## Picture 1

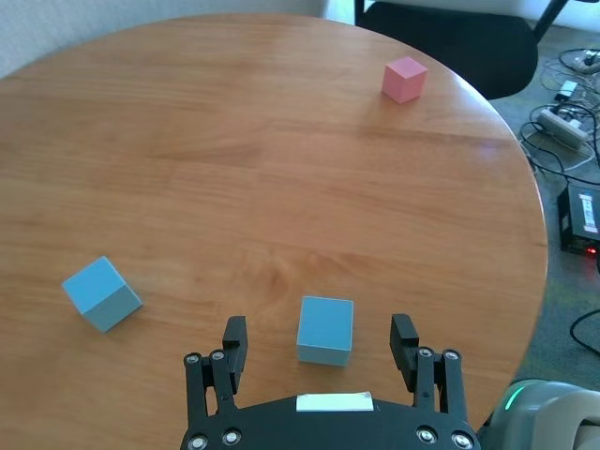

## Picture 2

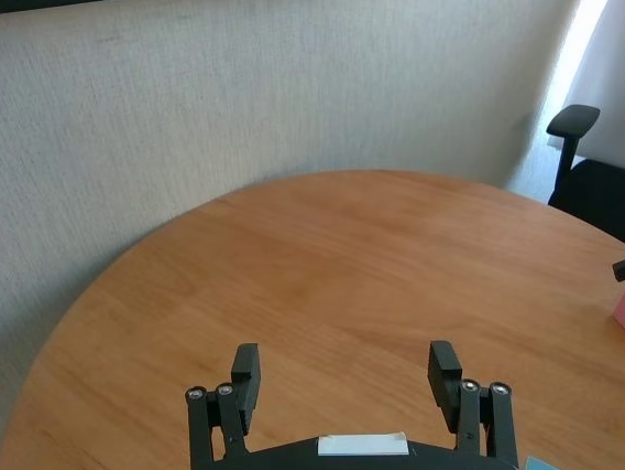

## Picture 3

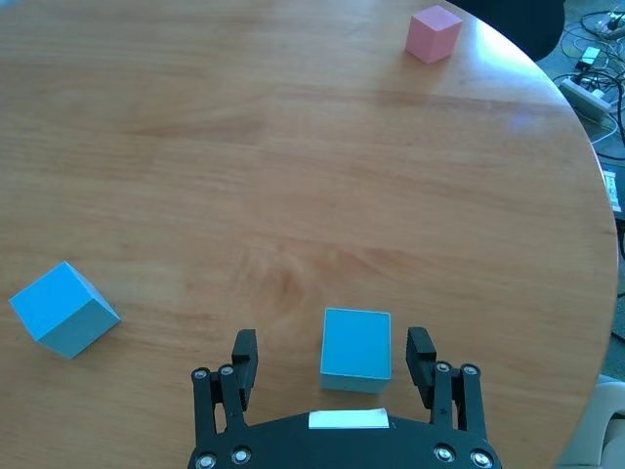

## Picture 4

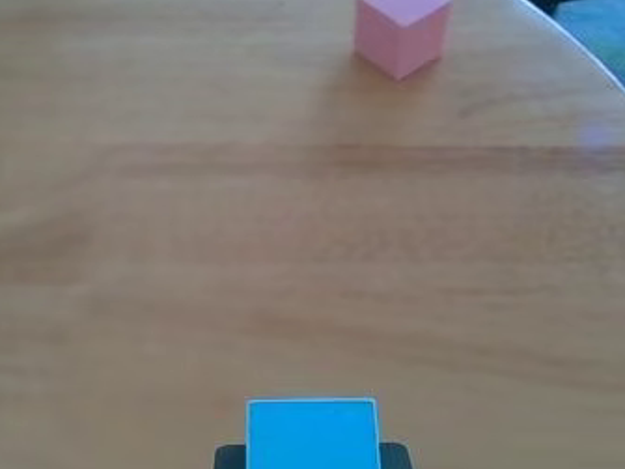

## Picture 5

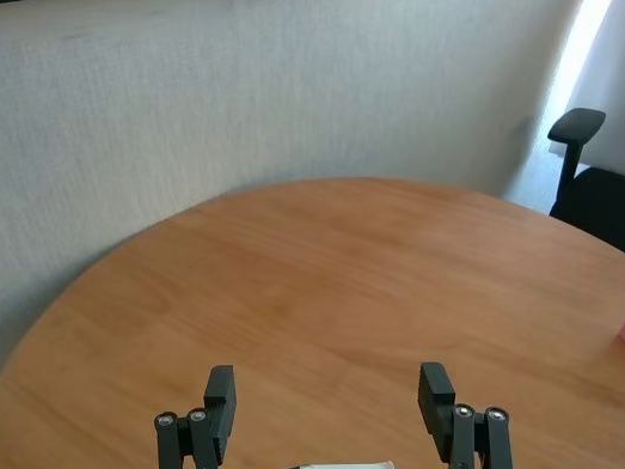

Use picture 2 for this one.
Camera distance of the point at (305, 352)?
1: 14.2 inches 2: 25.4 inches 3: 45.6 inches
1
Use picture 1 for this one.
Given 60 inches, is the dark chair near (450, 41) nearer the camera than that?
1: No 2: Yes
2
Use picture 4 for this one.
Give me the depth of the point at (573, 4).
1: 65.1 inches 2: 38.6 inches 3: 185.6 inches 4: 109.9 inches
1
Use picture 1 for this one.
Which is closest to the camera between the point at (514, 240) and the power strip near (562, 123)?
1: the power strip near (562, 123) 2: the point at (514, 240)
2
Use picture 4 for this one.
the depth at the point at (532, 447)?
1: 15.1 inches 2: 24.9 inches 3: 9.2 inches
3
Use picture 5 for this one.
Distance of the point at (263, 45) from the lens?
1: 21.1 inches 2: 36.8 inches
1
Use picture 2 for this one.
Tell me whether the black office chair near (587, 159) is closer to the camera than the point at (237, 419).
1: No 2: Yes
1
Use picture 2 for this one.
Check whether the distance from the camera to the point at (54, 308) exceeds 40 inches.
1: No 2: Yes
1
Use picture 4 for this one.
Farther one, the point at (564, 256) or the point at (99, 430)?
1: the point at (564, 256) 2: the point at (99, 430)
1
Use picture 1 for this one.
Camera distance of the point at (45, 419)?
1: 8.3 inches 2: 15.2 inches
1
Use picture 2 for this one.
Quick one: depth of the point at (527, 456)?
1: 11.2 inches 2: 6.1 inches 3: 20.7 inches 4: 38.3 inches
1
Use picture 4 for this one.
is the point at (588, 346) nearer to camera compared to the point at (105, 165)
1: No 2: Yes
2
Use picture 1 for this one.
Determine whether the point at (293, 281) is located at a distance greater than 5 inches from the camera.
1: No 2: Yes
2
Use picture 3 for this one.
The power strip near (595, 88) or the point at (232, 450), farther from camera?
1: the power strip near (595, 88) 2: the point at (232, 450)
1
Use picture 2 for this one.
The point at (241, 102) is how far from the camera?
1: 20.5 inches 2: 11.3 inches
1
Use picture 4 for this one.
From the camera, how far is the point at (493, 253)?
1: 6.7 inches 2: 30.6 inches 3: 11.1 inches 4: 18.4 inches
3
